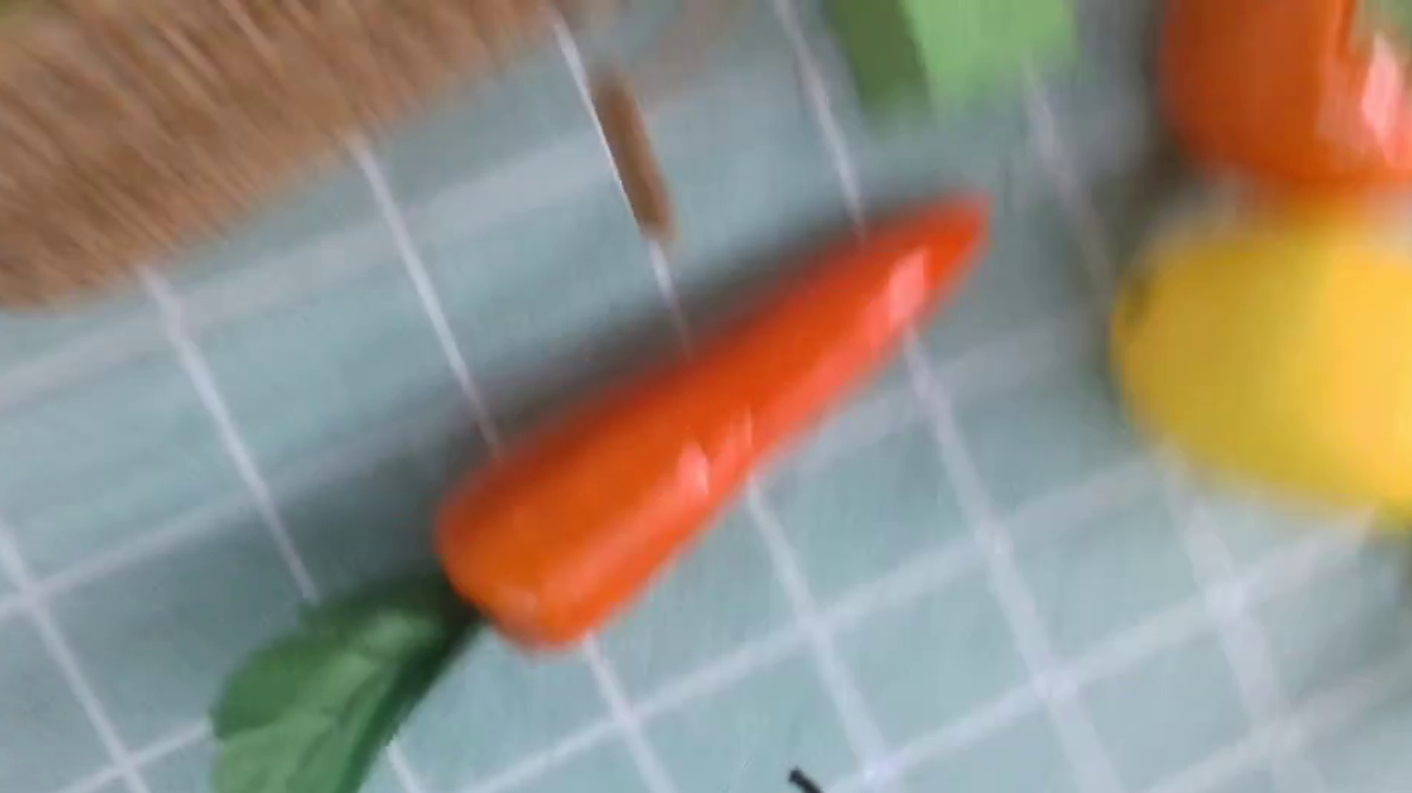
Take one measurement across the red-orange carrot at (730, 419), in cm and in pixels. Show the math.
Physical size: about 12.9 cm
Edge pixels: (463, 598), (976, 256)
Size in the image = sqrt((976 - 463)^2 + (598 - 256)^2) = 617 px
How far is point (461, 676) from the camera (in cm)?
28.8
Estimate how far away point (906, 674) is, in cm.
30.7
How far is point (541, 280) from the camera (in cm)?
28.6
